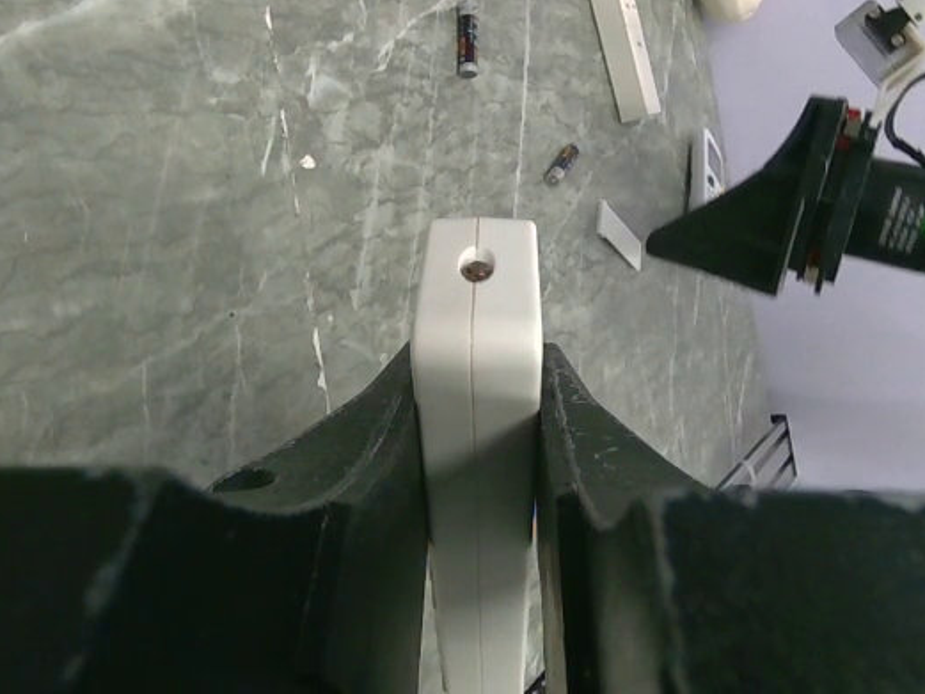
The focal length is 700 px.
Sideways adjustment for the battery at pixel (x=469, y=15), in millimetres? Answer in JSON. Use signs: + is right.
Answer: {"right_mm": -24}
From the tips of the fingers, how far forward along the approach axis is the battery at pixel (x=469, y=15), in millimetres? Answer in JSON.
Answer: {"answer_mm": 260}
